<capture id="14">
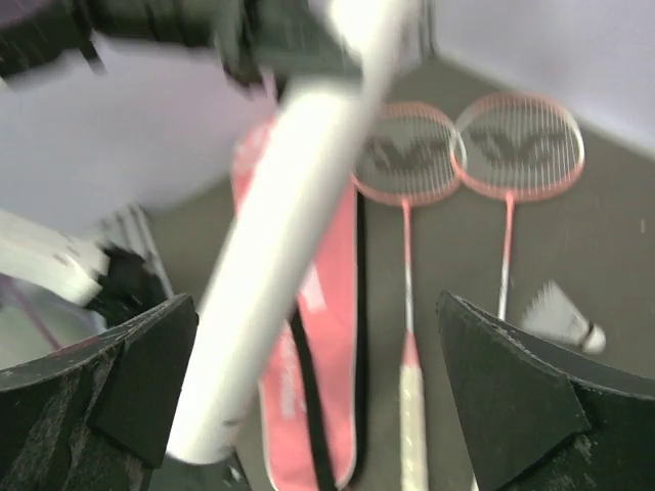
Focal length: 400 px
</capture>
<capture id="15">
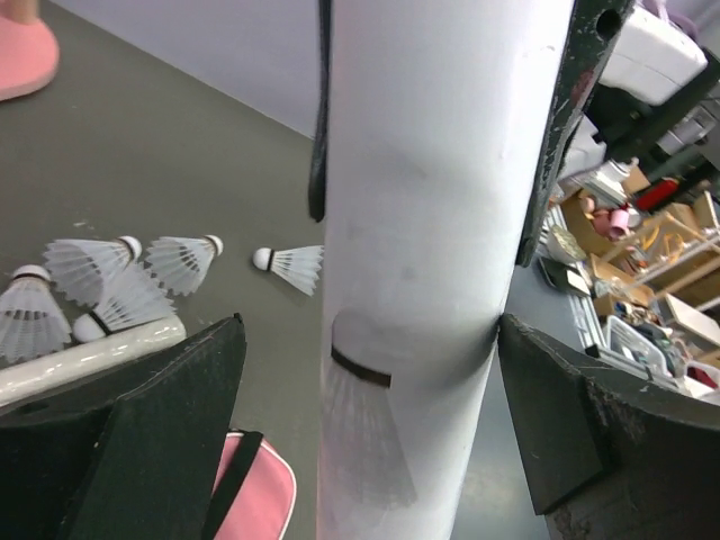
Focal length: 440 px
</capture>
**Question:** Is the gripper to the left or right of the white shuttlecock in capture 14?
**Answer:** left

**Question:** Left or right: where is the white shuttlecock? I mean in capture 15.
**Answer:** left

